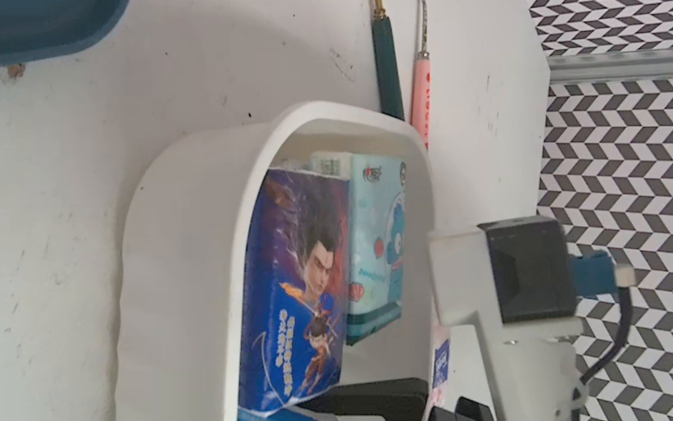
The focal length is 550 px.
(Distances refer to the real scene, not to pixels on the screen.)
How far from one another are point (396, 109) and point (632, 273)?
18.4 cm

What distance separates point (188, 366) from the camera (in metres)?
0.173

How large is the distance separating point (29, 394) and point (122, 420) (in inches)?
1.41

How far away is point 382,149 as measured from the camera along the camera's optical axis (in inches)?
10.44

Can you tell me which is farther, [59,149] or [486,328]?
[486,328]

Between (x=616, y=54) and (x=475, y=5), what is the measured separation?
1.395 feet

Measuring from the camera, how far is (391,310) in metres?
0.285

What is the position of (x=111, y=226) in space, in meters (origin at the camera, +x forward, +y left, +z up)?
(0.193, 0.083, -0.006)

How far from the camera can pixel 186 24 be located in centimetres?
21.8

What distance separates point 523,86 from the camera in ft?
2.457

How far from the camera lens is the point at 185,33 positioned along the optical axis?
0.217 metres

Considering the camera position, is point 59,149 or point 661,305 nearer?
point 59,149

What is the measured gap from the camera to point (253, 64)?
0.855 ft

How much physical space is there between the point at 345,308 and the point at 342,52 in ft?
0.520

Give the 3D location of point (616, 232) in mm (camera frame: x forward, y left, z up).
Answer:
(869, -383, -21)

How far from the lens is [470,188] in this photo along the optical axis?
1.888 feet

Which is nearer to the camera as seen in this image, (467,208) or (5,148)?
(5,148)
